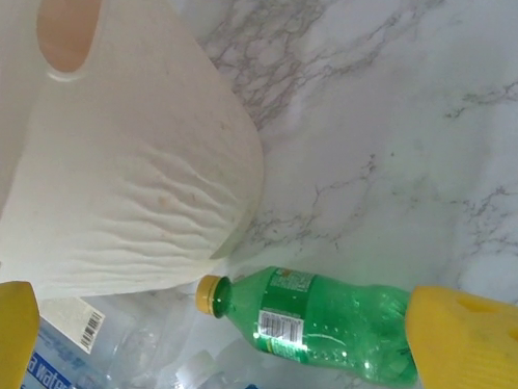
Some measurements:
To get my fingers lined up with the green bottle, which way and how far do I move sideways in inches? Answer: Right by 2.2 inches
how to center the jaws on the white printed label at (76, 318)? left or right, up or down, how much
Report lengths in inches. Answer: Left by 4.9 inches / down by 8.1 inches
Tell me the distance from the camera to the green bottle. Report lengths in inches. Answer: About 10.5 inches
How far does the arm still need to advance before the fingertips are even with the white printed label at (76, 318) in inches? Answer: About 7.2 inches
